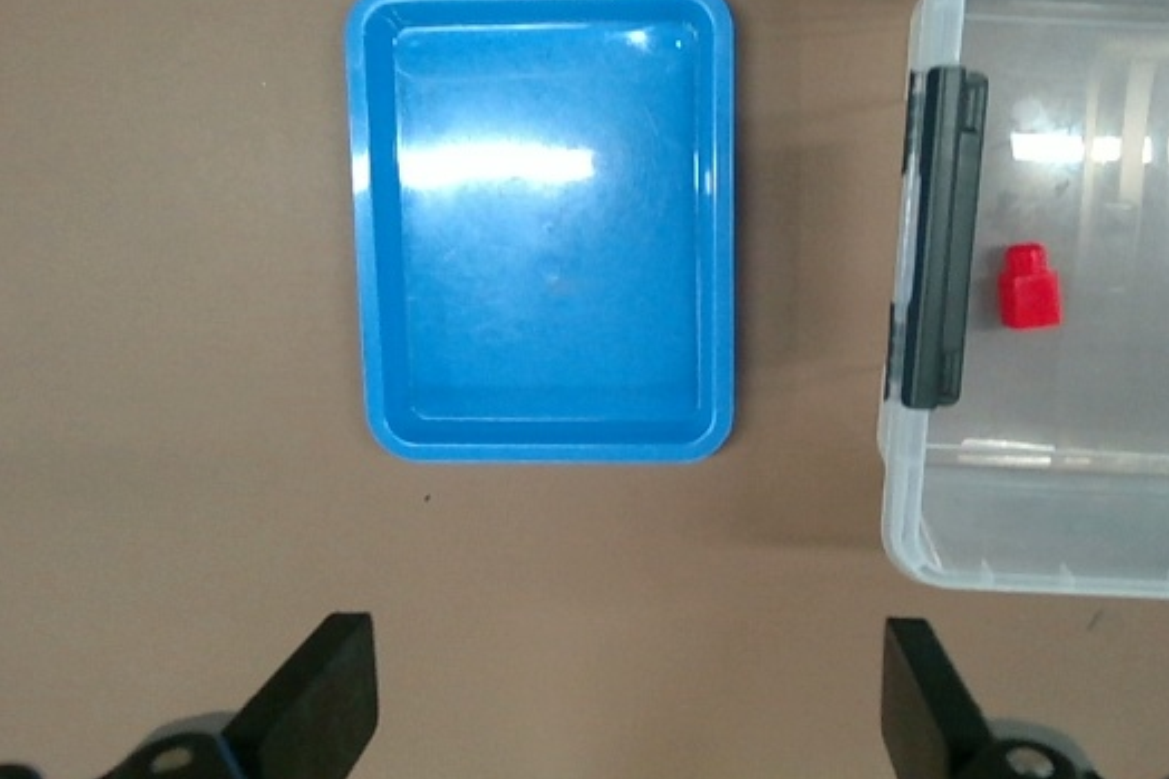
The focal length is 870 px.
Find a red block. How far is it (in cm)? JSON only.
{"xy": [1027, 289], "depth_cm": 58.4}
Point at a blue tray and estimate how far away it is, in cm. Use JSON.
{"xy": [373, 242], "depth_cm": 60.4}
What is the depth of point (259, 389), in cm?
64.7
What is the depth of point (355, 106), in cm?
59.0
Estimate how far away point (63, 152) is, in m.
0.625
